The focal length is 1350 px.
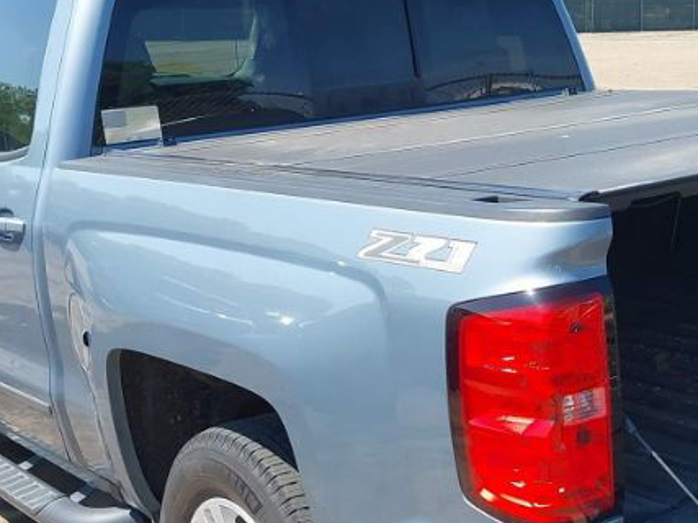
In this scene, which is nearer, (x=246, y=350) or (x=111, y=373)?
(x=246, y=350)

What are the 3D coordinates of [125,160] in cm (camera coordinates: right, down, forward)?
(-59, -27, 379)

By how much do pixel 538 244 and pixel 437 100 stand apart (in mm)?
2389

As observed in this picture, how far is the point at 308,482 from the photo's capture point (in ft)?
9.50

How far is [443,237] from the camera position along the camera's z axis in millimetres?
2525

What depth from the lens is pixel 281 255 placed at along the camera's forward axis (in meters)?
2.94

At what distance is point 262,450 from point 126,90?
146cm

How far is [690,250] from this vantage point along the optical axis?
479 cm

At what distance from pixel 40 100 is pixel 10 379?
90 cm

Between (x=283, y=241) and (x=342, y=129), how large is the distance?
1.32 metres

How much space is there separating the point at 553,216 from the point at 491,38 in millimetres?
2640

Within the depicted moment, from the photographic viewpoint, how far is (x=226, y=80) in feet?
14.3

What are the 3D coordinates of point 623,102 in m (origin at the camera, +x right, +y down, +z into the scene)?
(0.94, -0.55, 4.58)

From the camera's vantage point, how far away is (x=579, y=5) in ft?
176

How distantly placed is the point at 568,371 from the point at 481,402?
0.18 meters

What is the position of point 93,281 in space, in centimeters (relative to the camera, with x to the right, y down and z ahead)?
(-66, 6, 366)

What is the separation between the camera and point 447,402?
2.49m

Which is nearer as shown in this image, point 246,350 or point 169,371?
point 246,350

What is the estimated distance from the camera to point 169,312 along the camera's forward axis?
130 inches
